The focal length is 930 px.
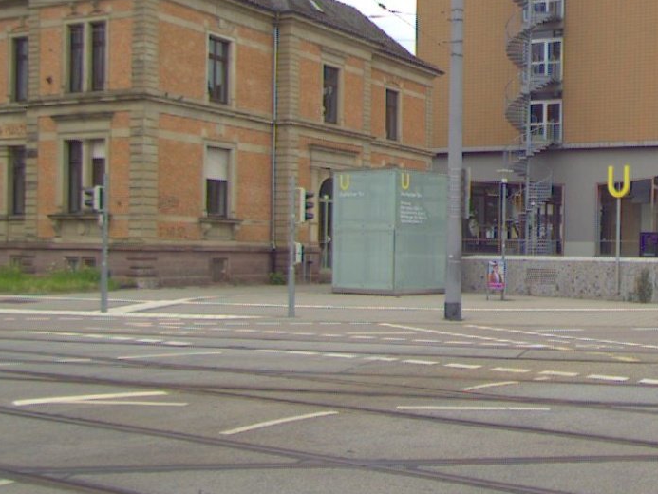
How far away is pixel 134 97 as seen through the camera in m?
34.9

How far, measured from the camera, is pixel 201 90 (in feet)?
123

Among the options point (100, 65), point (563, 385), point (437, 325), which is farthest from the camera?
point (100, 65)

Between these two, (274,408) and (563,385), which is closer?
(274,408)

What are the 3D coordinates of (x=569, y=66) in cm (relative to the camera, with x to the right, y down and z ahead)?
(1420, -1041, 5418)

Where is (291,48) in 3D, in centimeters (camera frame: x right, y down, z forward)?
(-140, -797, 4042)

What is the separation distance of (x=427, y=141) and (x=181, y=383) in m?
50.4

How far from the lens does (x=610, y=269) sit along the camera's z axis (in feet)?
99.9

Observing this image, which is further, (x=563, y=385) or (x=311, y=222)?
(x=311, y=222)

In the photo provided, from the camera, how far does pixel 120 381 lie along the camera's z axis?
34.9 ft

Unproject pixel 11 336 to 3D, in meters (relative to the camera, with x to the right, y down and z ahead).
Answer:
(-4.73, 1.33, 15.76)

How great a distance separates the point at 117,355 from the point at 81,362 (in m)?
0.79

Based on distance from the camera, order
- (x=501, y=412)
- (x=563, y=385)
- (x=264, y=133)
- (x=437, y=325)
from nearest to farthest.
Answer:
(x=501, y=412) < (x=563, y=385) < (x=437, y=325) < (x=264, y=133)

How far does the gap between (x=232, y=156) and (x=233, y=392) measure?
29459mm

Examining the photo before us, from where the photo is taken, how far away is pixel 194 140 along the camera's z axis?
37.0 m

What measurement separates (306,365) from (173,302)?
48.5ft

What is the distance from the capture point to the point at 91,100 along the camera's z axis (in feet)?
118

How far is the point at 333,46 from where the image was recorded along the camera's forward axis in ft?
140

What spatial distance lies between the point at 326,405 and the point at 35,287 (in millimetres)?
24102

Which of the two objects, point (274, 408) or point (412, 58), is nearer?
point (274, 408)

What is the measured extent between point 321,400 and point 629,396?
3068mm

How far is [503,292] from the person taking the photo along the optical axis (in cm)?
2985

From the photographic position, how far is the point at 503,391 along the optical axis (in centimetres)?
962
